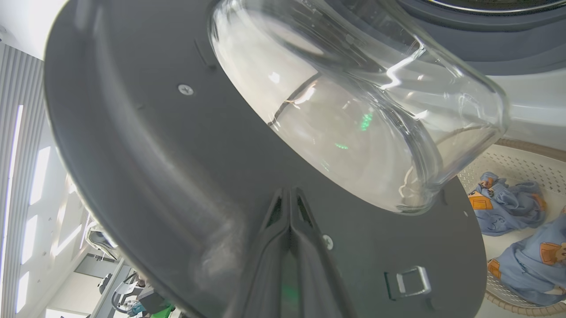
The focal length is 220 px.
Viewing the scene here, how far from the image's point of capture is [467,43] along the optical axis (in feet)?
0.85

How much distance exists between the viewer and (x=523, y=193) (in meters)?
0.33

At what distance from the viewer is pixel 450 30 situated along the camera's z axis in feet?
0.89

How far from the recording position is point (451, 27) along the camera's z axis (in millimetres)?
272

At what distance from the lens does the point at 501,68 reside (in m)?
0.23
